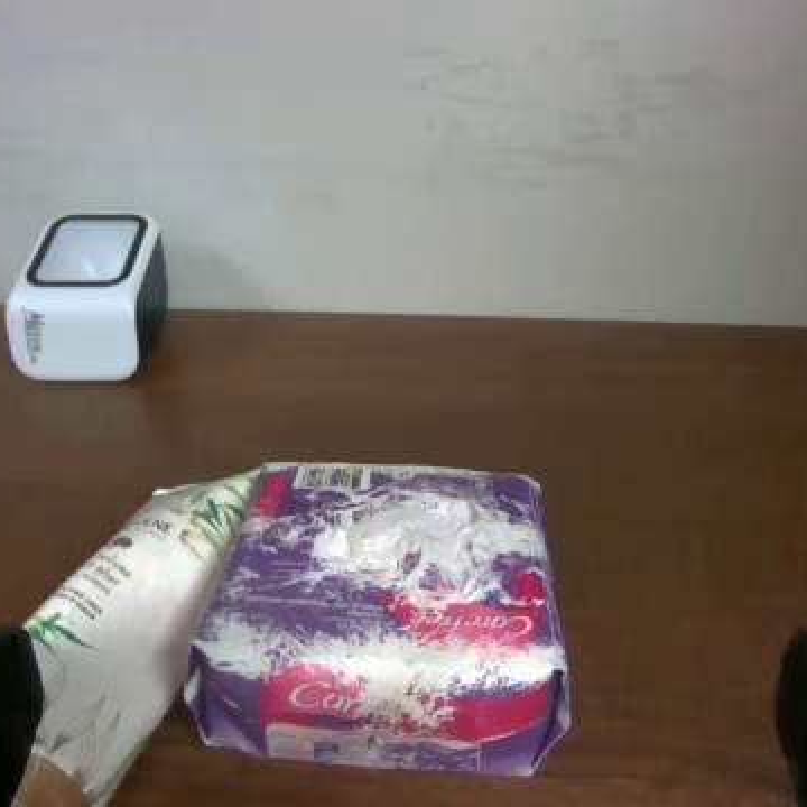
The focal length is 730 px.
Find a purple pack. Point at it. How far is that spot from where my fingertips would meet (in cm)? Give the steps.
Where the fingertips would meet: at (395, 667), depth ~ 9.5 cm
Purple pack: at (375, 653), depth ~ 24.1 cm
Forward = object depth - fingertip depth = 24.1 - 9.5 = 14.6 cm
Right of the fingertips ~ -0.7 cm
Down from the fingertips ~ 4.9 cm
Distance = sqrt(forward**2 + right**2 + down**2) = sqrt(14.6**2 + (-0.7)**2 + 4.9**2) = 15.4 cm
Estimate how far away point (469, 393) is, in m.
0.513
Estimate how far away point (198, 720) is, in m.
0.266
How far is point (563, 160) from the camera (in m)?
0.563
